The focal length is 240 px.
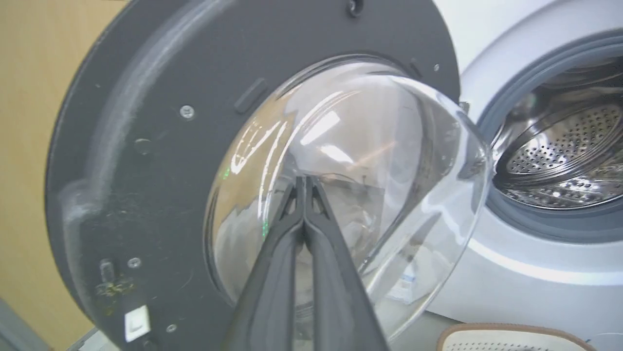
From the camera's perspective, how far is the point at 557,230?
400mm

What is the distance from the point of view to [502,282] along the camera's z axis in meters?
0.466

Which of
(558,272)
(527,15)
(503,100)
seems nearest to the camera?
(527,15)

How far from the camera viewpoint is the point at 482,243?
1.531 feet

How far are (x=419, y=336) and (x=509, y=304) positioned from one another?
0.709 feet

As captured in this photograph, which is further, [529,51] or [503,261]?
[503,261]

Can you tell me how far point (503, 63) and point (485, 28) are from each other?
6.1 cm

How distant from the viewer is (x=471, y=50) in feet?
1.102

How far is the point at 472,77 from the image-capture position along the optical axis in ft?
1.177

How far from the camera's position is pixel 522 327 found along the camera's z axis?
1.382ft

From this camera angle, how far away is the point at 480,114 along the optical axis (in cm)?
37.8

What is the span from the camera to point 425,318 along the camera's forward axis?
1.945 feet

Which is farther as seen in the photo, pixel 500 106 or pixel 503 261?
pixel 503 261

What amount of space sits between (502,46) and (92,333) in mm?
1040

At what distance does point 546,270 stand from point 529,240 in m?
0.076

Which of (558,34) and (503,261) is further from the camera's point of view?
(503,261)

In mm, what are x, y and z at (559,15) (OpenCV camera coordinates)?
(336, -207, 287)

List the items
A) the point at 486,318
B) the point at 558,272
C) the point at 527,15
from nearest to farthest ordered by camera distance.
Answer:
the point at 527,15, the point at 558,272, the point at 486,318

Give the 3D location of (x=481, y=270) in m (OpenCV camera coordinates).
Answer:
(0.357, 0.207, 0.475)

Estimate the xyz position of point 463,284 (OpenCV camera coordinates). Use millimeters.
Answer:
(341, 252, 508)

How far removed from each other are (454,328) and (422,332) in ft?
0.572

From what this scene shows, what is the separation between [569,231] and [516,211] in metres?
0.093

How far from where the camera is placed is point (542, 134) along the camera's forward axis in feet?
2.015
